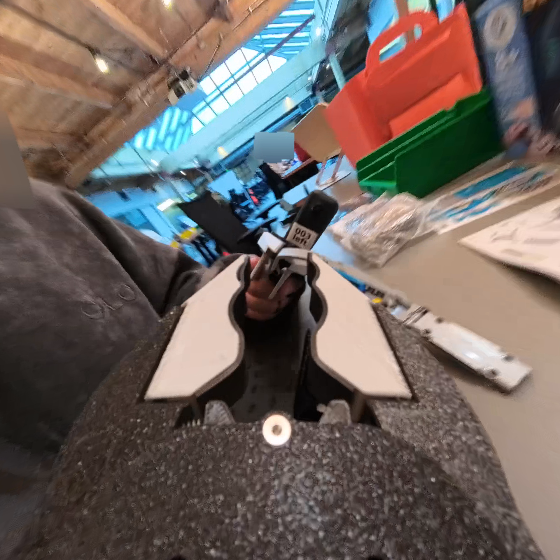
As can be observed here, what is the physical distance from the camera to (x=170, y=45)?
3926 millimetres

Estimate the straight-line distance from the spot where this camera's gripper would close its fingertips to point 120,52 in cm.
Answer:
537.5

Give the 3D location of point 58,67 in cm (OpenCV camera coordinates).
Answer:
(-298.4, -286.2, 316.5)

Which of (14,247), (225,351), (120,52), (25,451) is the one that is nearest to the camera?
(225,351)

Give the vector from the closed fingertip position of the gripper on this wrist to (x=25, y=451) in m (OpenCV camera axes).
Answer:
(-0.191, 0.145, 0.025)

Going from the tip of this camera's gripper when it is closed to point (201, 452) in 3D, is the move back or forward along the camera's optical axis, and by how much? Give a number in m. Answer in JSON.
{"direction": "back", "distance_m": 0.104}

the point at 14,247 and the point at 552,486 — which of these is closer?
the point at 552,486

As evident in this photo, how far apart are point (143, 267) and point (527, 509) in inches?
18.34

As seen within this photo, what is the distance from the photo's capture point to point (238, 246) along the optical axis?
1340 mm

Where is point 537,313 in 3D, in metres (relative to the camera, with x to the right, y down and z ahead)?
(0.211, 0.028, 0.192)

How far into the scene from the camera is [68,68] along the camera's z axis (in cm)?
326.1

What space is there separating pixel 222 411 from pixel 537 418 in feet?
0.655

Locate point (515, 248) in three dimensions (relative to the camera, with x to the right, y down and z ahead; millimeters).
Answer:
(248, -33, 247)

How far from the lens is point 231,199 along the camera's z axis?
4.785 m

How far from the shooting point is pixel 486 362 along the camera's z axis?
171 mm

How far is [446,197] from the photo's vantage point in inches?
16.96

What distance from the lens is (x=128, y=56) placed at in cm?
368.2

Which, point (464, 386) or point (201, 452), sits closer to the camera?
point (201, 452)

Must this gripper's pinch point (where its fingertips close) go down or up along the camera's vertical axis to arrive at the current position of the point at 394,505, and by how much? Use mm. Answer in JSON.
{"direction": "down", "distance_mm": 55}

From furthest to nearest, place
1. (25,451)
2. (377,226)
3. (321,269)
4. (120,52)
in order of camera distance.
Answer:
1. (120,52)
2. (377,226)
3. (25,451)
4. (321,269)

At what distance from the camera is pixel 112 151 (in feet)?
14.796

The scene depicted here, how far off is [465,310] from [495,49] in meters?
0.409

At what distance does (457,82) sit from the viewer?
1.914 feet

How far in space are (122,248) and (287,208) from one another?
81.6 centimetres

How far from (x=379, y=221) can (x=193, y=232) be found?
422.2 centimetres

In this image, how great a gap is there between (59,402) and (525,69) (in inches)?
26.72

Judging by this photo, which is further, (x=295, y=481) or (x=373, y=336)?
(x=373, y=336)
